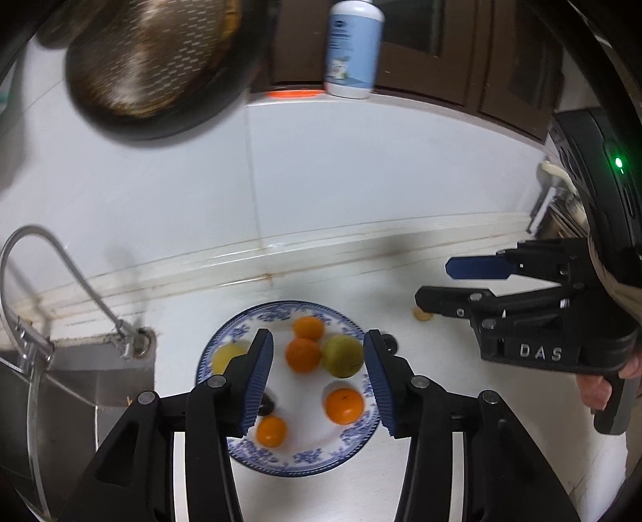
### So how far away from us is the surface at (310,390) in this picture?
Roughly 25.8 cm.

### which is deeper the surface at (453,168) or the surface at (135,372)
The surface at (453,168).

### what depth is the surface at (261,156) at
Roughly 25.5 cm.

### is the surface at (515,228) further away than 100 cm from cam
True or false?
False.

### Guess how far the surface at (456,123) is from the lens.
Roughly 27.2 cm.

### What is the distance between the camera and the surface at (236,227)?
Roughly 31.5 cm.

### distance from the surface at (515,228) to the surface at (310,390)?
Roughly 64.1 cm.

